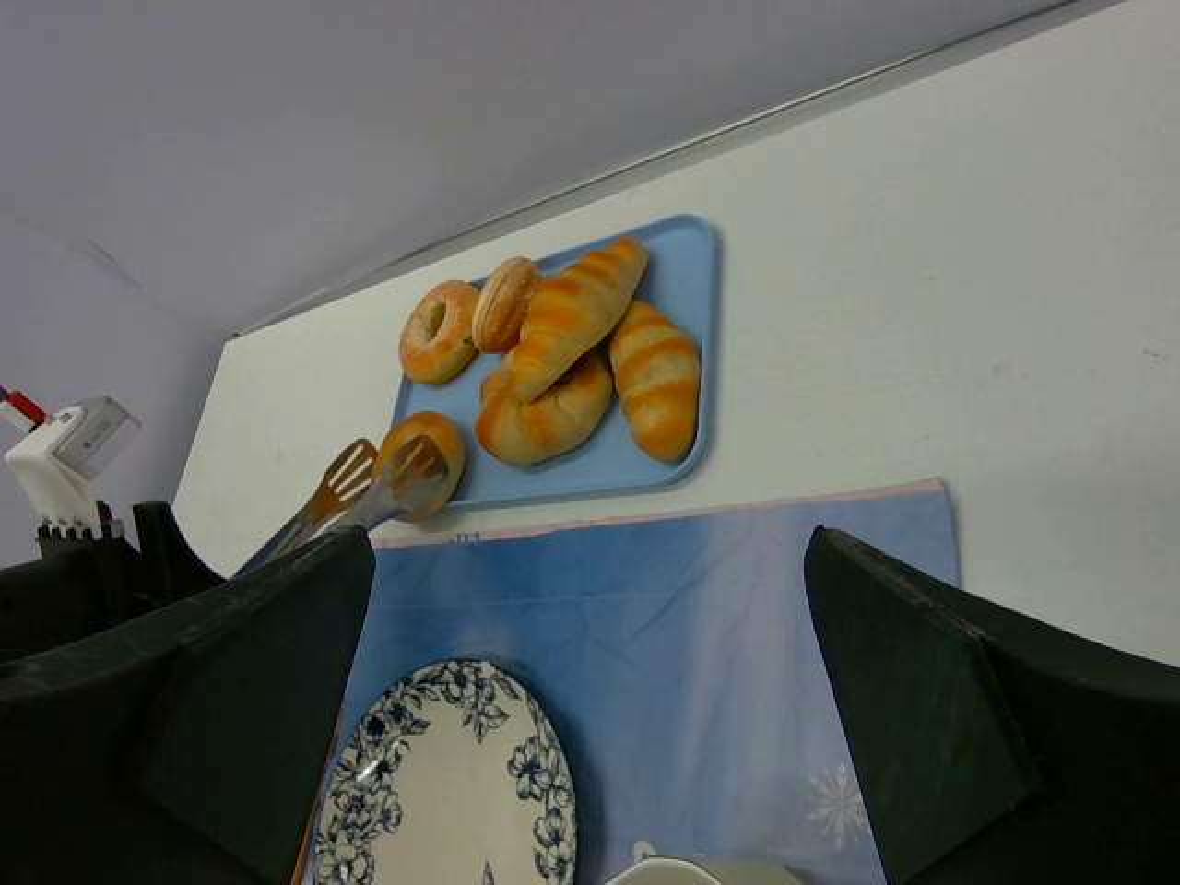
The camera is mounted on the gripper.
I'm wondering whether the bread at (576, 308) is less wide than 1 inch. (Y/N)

N

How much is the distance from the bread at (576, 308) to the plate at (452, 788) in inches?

12.8 inches

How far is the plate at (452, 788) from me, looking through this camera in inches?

18.5 inches

